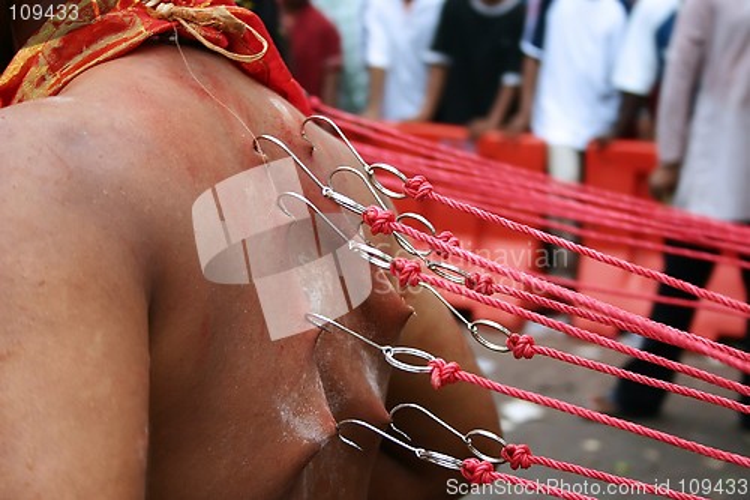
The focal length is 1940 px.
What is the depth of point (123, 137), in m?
1.336
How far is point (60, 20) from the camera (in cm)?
141.6
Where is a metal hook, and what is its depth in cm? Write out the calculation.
Position in the image: (383, 349)
Opposite edges: (306, 314), (431, 368)
Span in the image = sqrt((431 - 306)^2 + (368 - 314)^2) = 136 px
True span: about 10.0 cm
Depth = focal length * true span / span in the image = 1940 * 10.0 / 136 = 142.6 cm
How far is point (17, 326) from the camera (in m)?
1.268
